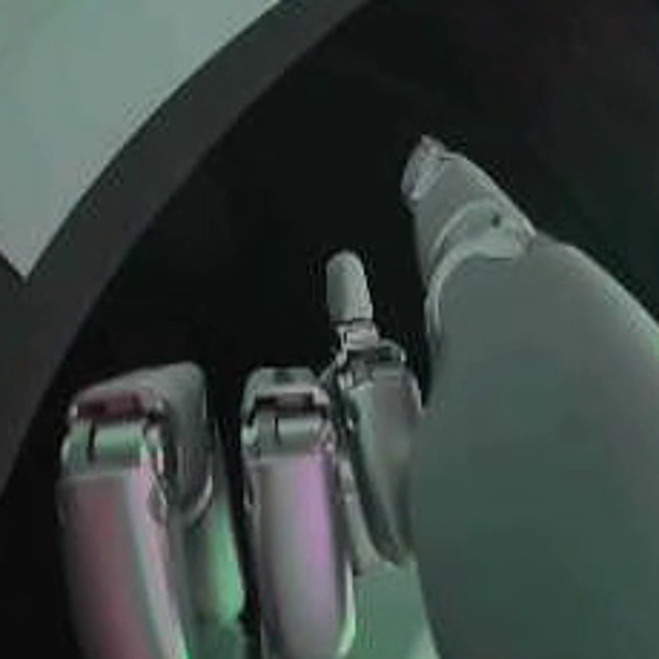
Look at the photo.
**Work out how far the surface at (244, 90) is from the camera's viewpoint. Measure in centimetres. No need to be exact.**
36 centimetres

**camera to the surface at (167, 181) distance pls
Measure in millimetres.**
336 millimetres

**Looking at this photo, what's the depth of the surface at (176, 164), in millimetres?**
332 millimetres

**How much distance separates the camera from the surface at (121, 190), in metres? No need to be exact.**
0.28 metres

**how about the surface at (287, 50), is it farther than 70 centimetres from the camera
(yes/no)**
No

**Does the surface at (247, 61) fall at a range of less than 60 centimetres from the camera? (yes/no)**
Yes

